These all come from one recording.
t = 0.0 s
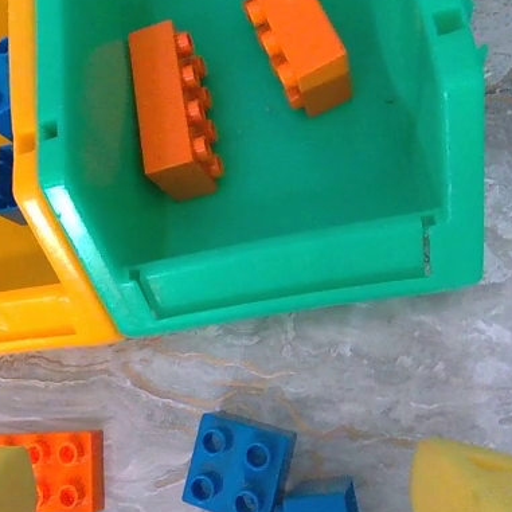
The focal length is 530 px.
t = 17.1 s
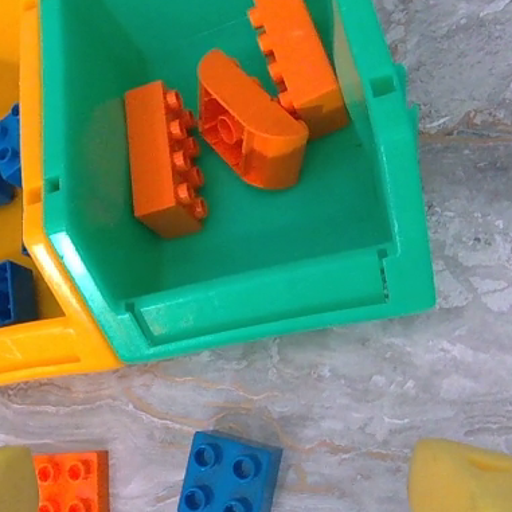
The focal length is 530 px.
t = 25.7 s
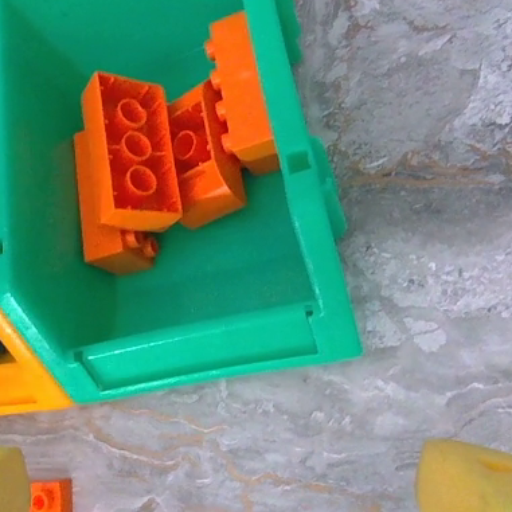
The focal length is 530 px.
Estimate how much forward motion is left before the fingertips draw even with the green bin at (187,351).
about 96mm
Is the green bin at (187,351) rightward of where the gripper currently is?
nope
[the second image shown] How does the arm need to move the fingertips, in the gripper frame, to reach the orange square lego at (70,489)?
left by 65mm, down by 113mm and forward by 97mm
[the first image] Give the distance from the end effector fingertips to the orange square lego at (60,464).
about 135mm
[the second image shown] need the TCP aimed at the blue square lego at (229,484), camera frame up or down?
down
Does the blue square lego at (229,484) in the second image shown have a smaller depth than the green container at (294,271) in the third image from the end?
nope
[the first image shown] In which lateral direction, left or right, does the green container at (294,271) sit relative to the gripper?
right
